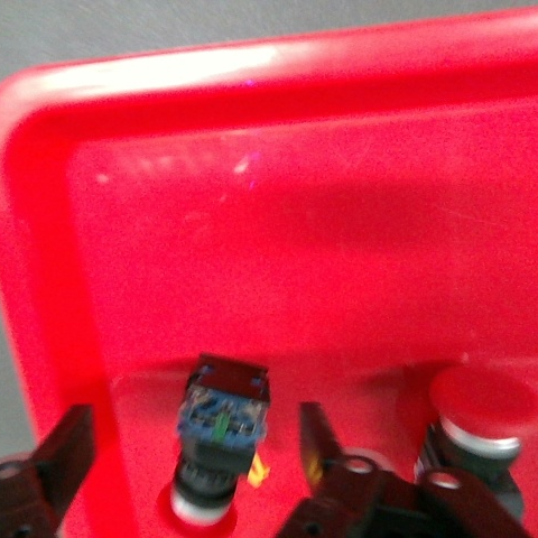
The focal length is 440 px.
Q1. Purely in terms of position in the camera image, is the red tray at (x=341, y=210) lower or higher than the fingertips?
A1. In the camera image, the red tray at (x=341, y=210) appears higher than the fingertips.

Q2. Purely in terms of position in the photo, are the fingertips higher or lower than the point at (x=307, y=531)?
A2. In the photo, the fingertips appear higher than the point at (x=307, y=531).

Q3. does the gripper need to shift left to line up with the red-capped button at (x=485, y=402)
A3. Nope.

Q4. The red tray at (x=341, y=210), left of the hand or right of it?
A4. right

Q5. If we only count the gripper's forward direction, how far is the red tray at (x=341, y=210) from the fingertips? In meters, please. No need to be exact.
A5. Looks like 0.02 m.

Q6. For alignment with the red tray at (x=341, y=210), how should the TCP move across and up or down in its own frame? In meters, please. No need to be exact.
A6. Move 0.06 m right and 0.09 m up.

